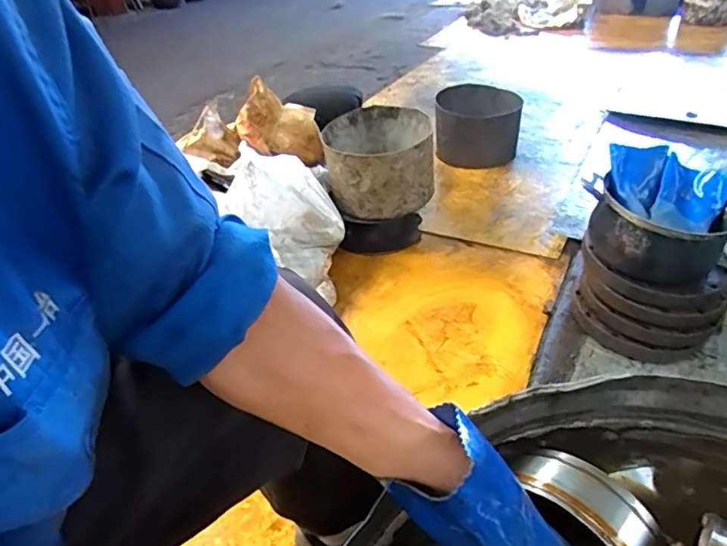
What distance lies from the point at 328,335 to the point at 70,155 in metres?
0.204

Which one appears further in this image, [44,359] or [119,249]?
[119,249]

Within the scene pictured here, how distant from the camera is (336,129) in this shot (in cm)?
145.5

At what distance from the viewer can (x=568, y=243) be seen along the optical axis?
137.9 centimetres

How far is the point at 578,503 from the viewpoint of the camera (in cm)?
43.8

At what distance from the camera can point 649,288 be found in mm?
975

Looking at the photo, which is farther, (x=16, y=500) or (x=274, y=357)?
(x=274, y=357)

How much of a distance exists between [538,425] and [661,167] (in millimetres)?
732

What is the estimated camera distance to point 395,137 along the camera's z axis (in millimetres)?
1467

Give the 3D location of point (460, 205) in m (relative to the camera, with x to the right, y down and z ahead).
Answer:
(0.296, -0.206, 1.637)

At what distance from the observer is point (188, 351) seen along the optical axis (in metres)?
0.358

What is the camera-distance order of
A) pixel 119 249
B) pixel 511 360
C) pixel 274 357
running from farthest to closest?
pixel 511 360 > pixel 274 357 > pixel 119 249

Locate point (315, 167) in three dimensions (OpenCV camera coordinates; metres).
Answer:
(-0.131, -0.288, 1.450)

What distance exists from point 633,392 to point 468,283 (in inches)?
31.50

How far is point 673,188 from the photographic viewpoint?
1011 millimetres

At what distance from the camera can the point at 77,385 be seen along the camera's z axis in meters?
0.281

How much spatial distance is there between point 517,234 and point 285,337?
1.207m

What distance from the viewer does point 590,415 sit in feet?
1.758

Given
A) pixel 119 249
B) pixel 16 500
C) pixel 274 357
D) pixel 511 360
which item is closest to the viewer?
pixel 16 500

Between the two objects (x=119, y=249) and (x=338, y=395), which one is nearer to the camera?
(x=119, y=249)

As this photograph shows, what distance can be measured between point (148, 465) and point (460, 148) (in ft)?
4.813

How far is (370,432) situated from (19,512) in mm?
214

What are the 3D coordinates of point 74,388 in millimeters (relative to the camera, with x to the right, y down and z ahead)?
(-152, 61, 278)
